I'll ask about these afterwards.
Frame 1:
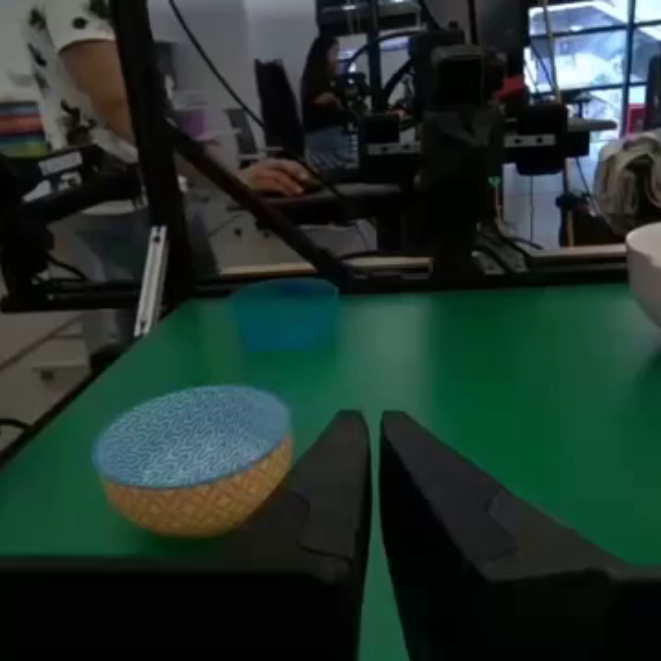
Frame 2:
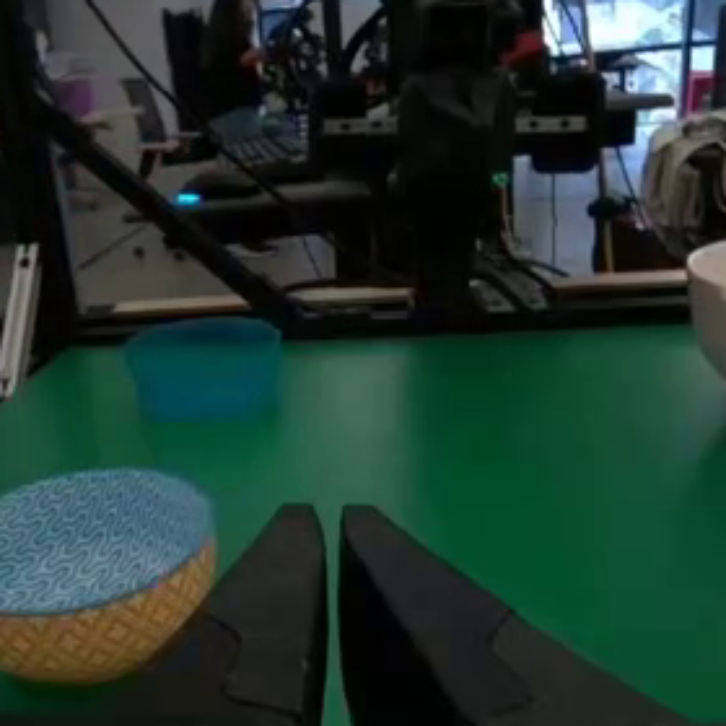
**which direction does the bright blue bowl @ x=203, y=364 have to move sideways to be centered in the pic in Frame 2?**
right

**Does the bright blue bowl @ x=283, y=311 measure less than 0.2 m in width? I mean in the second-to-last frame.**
yes

